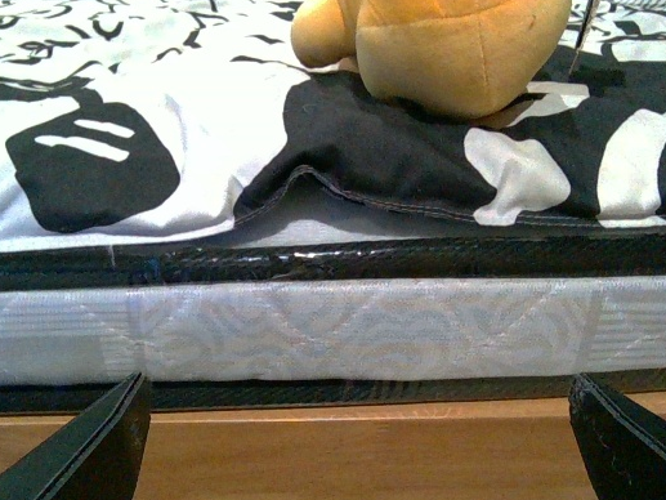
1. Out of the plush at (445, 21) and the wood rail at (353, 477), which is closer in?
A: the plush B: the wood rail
A
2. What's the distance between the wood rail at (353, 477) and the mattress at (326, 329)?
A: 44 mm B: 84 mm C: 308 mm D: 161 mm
B
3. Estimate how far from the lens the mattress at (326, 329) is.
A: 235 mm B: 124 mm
A
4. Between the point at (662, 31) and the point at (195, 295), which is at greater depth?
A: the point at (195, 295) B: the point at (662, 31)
B
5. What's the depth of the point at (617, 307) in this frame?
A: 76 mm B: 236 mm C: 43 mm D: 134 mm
B
